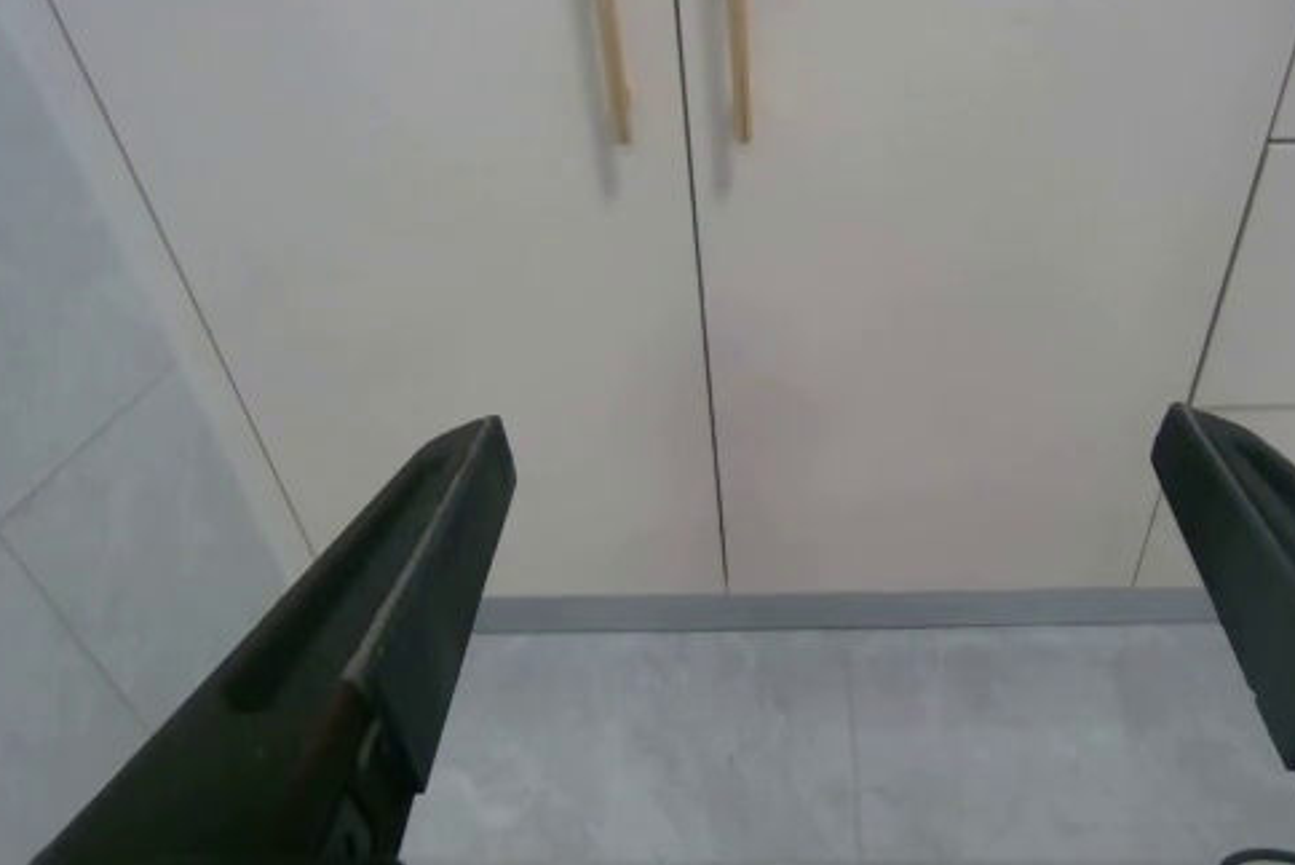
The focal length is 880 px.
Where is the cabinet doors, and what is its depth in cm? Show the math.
Pixel: (935, 282)
Edge pixels: (705, 287), (1213, 287)
Size in pixels = 1213 - 705 = 508 px
Real size ≈ 41.1 cm
Depth = focal length · real size / size in pixels = 880 · 41.1 / 508 = 71.2 cm
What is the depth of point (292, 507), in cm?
82.0
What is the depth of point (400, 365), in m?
0.73
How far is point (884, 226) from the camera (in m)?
0.67
